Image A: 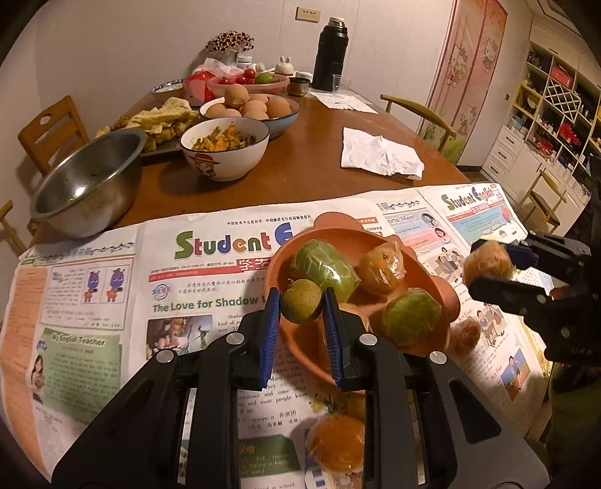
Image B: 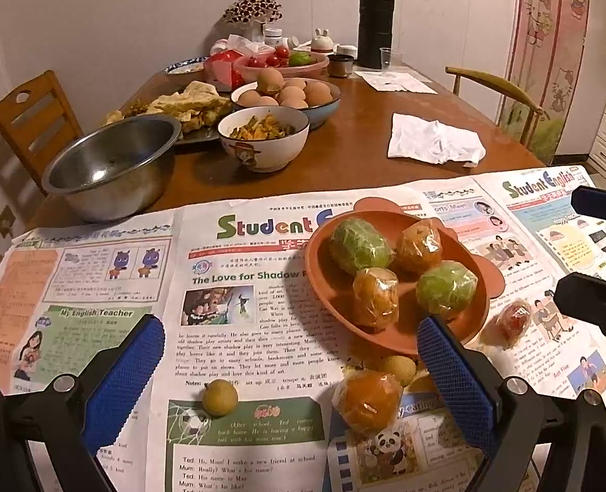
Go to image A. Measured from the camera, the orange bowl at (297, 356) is 13.2 cm away.
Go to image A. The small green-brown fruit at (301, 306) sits 11.0 cm from the camera.
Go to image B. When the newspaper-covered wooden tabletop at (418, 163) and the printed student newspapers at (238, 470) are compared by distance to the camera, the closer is the printed student newspapers.
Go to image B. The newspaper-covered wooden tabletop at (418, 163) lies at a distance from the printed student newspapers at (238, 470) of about 40.5 cm.
